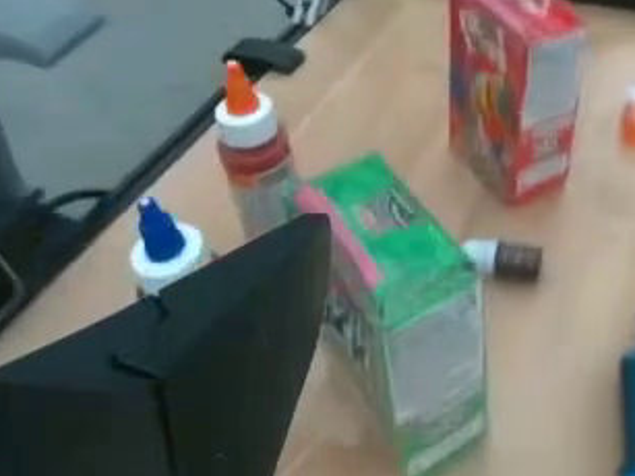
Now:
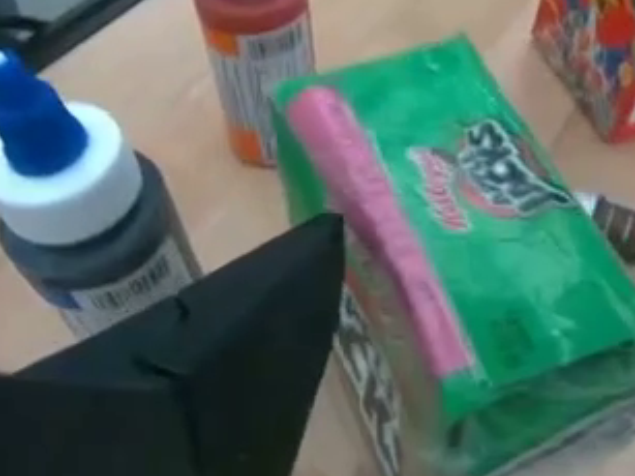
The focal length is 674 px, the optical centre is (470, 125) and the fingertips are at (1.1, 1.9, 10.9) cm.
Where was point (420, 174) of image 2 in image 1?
[359, 215]
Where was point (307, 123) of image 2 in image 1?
[304, 203]
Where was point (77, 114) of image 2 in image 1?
[178, 228]
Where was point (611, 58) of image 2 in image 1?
[496, 150]
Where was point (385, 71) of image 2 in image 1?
[339, 173]
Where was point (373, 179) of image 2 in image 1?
[337, 219]
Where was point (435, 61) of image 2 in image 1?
[363, 164]
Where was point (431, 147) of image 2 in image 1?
[363, 204]
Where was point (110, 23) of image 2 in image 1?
[152, 185]
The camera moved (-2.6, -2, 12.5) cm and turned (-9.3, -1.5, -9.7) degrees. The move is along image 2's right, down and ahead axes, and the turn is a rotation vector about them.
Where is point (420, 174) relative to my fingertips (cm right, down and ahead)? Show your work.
In image 1: (359, 215)
Lens distortion: small
With the camera's turn undone = (359, 215) rotated by (9.3, 1.5, 9.7) degrees = (373, 87)
Disparity in y = 87 − 174 = -87 px
Pixels from centre = 87 − 125 = -38 px
Depth = (focal length × move down − pixels from centre × move ahead) / disparity = (674 × (-2) − (-38) × 12.5) / (-87) = (-1348 − (-475)) / (-87) = -873 / (-87) = 10.0 cm
Right of the camera = (x − centre x) × depth / focal length = (420 − 470) × 10.0 / 674 = -0.7 cm
Down from the camera = (y − centre y) × depth / focal length = (174 − 125) × 10.0 / 674 = 0.7 cm
From the fingertips = (right, down, depth) − fingertips = (-0.7, 0.7, 10.0) − (1.1, 1.9, 10.9) = (-1.8, -1.2, -0.9) cm
Is that point where the fingertips would close? maybe
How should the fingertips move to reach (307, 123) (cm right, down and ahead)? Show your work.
In image 1: (304, 203)
Lens distortion: small
With the camera's turn undone = (304, 203) rotated by (9.3, 1.5, 9.7) degrees = (321, 66)
Disparity in y = 66 − 123 = -57 px
Pixels from centre = 66 − 125 = -59 px
Depth = (focal length × move down − pixels from centre × move ahead) / disparity = (674 × (-2) − (-59) × 12.5) / (-57) = (-1348 − (-737.5)) / (-57) = -610.5 / (-57) = 10.7 cm
Right of the camera = (x − centre x) × depth / focal length = (307 − 470) × 10.7 / 674 = -2.6 cm
Down from the camera = (y − centre y) × depth / focal length = (123 − 125) × 10.7 / 674 = 0.0 cm
From the fingertips = (right, down, depth) − fingertips = (-2.6, 0.0, 10.7) − (1.1, 1.9, 10.9) = (-3.7, -1.9, -0.2) cm
Is that point where the fingertips would close? no
